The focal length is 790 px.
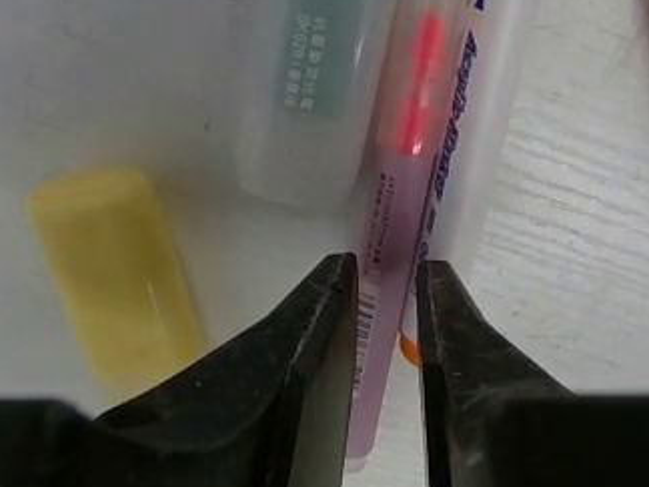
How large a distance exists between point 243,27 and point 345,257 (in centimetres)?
4.7

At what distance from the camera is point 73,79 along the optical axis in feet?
0.509

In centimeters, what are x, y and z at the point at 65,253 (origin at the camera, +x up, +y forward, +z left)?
(-0.2, 15.5, 4.8)

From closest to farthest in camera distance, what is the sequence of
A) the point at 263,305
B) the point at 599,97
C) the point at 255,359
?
the point at 255,359, the point at 599,97, the point at 263,305

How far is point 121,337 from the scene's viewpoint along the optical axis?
165 millimetres

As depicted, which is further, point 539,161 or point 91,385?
point 91,385

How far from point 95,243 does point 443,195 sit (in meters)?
0.067

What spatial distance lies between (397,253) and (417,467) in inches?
2.57

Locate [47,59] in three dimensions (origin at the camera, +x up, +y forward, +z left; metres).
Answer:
(0.035, 0.154, 0.052)

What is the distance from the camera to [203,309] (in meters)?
0.179

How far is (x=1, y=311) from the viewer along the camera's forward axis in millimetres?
182

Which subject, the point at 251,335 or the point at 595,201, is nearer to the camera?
the point at 251,335

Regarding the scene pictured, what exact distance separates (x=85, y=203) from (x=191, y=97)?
0.028 m

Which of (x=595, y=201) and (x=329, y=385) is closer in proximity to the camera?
(x=329, y=385)

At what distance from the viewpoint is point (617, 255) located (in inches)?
6.57

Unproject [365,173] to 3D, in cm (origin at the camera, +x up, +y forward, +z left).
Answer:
(1.4, 16.0, -0.9)

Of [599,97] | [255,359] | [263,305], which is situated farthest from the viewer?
[263,305]

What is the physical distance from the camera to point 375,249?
0.163 metres

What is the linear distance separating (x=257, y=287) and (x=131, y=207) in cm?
3.6

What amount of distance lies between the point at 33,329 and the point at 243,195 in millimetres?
59

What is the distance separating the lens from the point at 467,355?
95 mm

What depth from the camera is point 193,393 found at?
0.282 feet

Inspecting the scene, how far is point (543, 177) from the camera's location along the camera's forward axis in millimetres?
159
